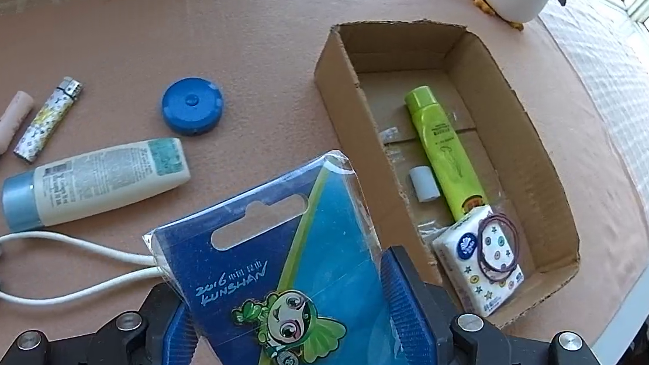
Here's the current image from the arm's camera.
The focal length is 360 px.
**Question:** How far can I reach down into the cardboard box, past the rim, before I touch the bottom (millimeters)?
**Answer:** Around 60 millimetres.

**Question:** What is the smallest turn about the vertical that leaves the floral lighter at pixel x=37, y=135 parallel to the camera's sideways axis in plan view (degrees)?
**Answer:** Around 74 degrees.

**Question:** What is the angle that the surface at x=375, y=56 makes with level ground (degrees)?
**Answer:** Around 80 degrees.

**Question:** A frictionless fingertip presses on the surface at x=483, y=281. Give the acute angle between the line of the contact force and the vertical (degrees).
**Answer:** Around 20 degrees.

